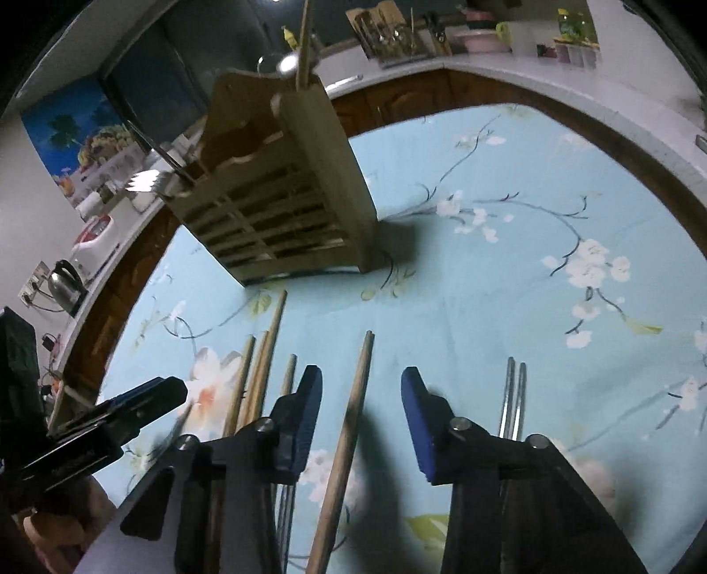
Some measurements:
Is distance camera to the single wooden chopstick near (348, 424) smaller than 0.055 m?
no
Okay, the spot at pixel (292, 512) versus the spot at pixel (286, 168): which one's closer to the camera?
the spot at pixel (292, 512)
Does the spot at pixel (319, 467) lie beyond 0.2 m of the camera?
no
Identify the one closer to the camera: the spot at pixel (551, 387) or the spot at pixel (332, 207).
the spot at pixel (551, 387)
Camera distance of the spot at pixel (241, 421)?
0.160 m
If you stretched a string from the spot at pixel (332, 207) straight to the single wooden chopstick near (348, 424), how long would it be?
0.129 m
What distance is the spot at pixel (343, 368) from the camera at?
0.160 m
